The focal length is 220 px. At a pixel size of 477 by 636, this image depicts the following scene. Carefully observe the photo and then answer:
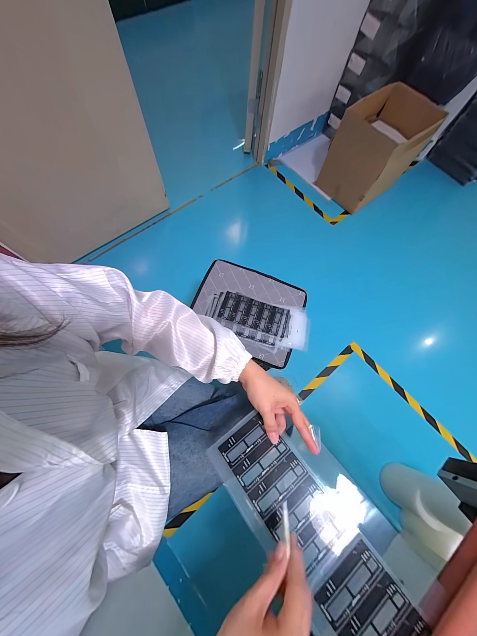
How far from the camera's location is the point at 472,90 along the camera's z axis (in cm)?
122.6

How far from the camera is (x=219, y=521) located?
835 mm

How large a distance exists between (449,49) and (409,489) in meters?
1.911

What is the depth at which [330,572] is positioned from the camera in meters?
0.273

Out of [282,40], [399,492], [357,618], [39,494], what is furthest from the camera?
[282,40]

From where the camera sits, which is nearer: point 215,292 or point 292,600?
point 292,600

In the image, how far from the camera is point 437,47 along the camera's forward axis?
1.057 m

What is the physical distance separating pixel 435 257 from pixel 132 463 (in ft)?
7.808

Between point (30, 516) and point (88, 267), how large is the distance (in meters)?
0.279

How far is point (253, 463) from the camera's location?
33.1 cm

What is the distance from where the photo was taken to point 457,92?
3.941 ft

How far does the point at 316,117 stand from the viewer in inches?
60.88

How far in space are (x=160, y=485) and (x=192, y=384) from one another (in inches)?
7.70

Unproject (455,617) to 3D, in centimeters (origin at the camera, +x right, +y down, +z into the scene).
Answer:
(23.9, 32.9, 24.3)

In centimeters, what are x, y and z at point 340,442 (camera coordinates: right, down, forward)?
(45.3, 55.1, 98.1)

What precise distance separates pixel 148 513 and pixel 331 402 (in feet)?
2.941

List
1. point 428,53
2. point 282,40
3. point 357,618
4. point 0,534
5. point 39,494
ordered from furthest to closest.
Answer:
point 428,53
point 282,40
point 357,618
point 39,494
point 0,534

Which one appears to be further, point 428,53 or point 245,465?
point 428,53

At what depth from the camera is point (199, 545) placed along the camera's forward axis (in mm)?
809

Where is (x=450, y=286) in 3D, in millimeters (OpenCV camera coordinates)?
(1703, -256, 1775)

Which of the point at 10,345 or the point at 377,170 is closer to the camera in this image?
the point at 10,345

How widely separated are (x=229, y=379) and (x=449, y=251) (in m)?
2.215

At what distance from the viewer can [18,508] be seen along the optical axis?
0.570 ft
